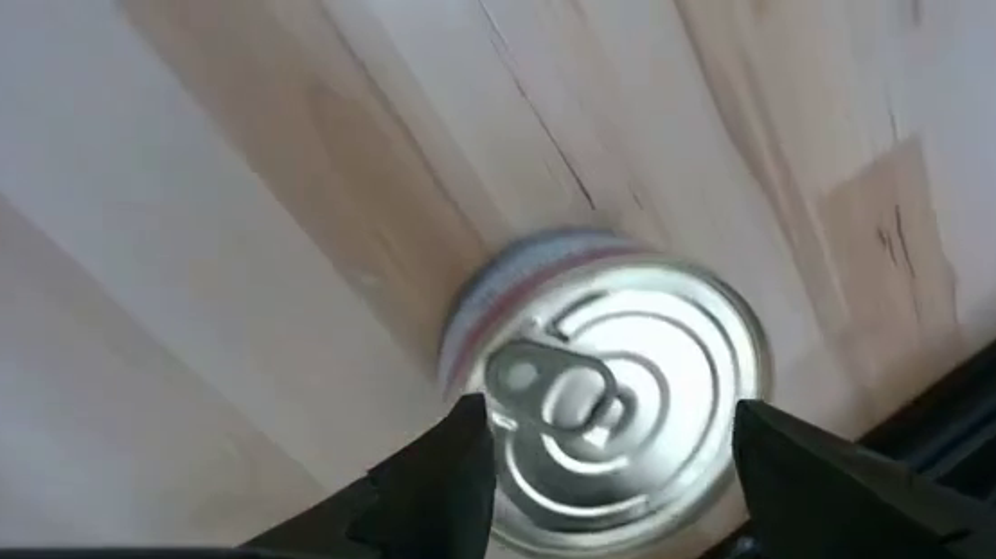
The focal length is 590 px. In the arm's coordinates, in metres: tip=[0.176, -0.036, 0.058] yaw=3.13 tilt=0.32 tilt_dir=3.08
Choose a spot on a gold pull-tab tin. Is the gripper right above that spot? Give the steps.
Gold pull-tab tin: at (606, 405)
Where the gripper would land: (573, 363)
Gap right in the image ~ 0.008 m
Gap up in the image ~ -0.012 m
Image right, in the arm's axes = (cos(yaw), sin(yaw)) = (cos(3.13), sin(3.13)) = (-1.000, 0.012)
Image up, in the arm's axes = (-sin(yaw), cos(yaw)) = (-0.012, -1.000)
Move = gap right * image right + gap up * image up = 0.008 * (-1.000, 0.012) + (-0.012) * (-0.012, -1.000) = (-0.008, 0.012) m
Goal = tip + move = (0.176, -0.036) + (-0.008, 0.012) = (0.168, -0.024) m
Length of the move = sqrt((-0.008)**2 + 0.012**2) = 0.014 m
Lined up (within 0.02 m)? 0.014 < 0.02, so yes
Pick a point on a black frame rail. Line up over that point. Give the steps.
Black frame rail: at (995, 389)
Where the gripper would land: (573, 363)
Gap right in the image ~ 0.192 m
Gap up in the image ~ -0.052 m
Image right, in the arm's axes = (cos(yaw), sin(yaw)) = (cos(3.13), sin(3.13)) = (-1.000, 0.012)
Image up, in the arm's axes = (-sin(yaw), cos(yaw)) = (-0.012, -1.000)
Move = gap right * image right + gap up * image up = 0.192 * (-1.000, 0.012) + (-0.052) * (-0.012, -1.000) = (-0.191, 0.054) m
Goal = tip + move = (0.176, -0.036) + (-0.191, 0.054) = (-0.015, 0.018) m
Length of the move = sqrt((-0.191)**2 + 0.054**2) = 0.198 m
Lined up already (within 0.02 m)? 0.198 >= 0.02, so no
